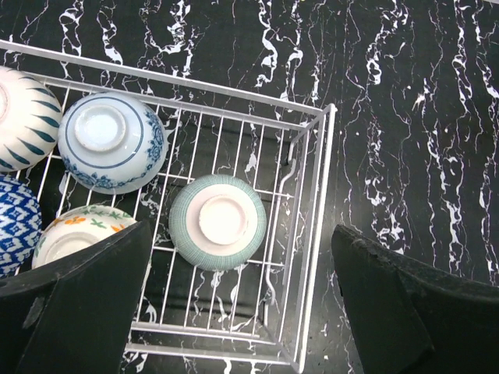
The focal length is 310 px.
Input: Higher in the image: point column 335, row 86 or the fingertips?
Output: point column 335, row 86
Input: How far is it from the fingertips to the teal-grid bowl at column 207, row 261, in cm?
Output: 17.9 centimetres
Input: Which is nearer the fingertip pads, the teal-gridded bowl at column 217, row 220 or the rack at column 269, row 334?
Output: the teal-gridded bowl
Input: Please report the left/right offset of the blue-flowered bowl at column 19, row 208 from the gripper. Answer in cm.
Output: 22.0 centimetres to the left
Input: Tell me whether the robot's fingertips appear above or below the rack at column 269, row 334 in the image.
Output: above
